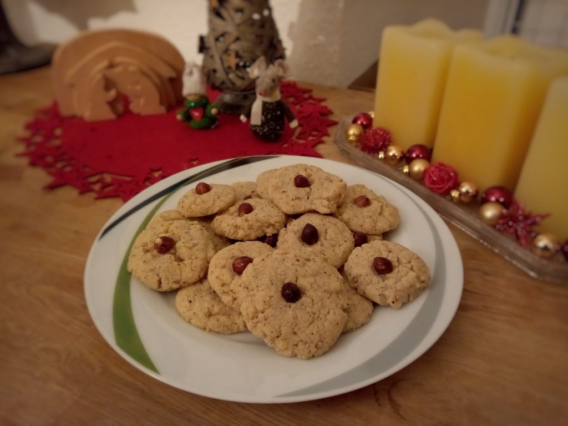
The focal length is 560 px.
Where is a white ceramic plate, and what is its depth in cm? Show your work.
Pixel: (243, 351)
Edge pixels: (87, 306), (459, 298)
Apparent size = √((459 - 87)² + (306 - 298)²) = 372 px
True size ≈ 24.8 cm
Distance from the camera = focal length × true size / apparent size = 560 × 24.8 / 372 = 37.3 cm
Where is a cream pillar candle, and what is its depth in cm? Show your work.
Pixel: (414, 78)
Edge pixels: (397, 144), (431, 19)
Apparent size = √((431 - 397)² + (144 - 19)²) = 130 px
True size ≈ 12.0 cm
Distance from the camera = focal length × true size / apparent size = 560 × 12.0 / 130 = 51.7 cm
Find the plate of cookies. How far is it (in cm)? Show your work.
Pixel: (272, 278)
Edge pixels: (85, 283), (462, 275)
Apparent size = √((462 - 85)² + (283 - 275)²) = 377 px
True size ≈ 26.8 cm
Distance from the camera = focal length × true size / apparent size = 560 × 26.8 / 377 = 39.8 cm
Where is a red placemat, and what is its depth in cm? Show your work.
Pixel: (158, 145)
Edge pixels: (19, 155), (335, 122)
Apparent size = √((335 - 19)² + (155 - 122)²) = 318 px
True size ≈ 35.3 cm
Distance from the camera = focal length × true size / apparent size = 560 × 35.3 / 318 = 62.2 cm
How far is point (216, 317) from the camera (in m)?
0.383
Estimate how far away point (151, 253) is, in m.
0.417
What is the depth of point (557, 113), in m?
0.398
